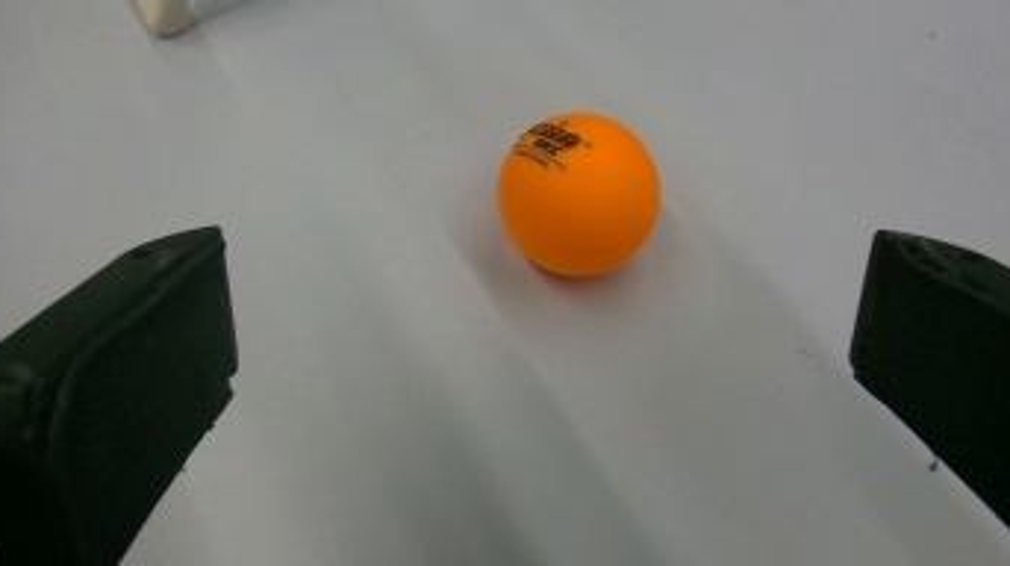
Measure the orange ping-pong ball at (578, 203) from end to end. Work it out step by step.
True size ≈ 3.9 cm
Endpoints: (578, 113), (578, 278)
Size in pixels = 278 − 113 = 165 px
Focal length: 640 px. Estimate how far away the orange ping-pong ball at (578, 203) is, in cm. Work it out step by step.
Distance = focal length × true size ÷ size in pixels = 640 × 3.9 ÷ 165 = 15.1 cm
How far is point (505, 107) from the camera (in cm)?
19.5
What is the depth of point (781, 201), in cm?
18.3
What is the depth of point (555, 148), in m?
0.144
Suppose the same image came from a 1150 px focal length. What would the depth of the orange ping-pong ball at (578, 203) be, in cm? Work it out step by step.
Distance = focal length × true size ÷ size in pixels = 1150 × 3.9 ÷ 165 = 27.2 cm
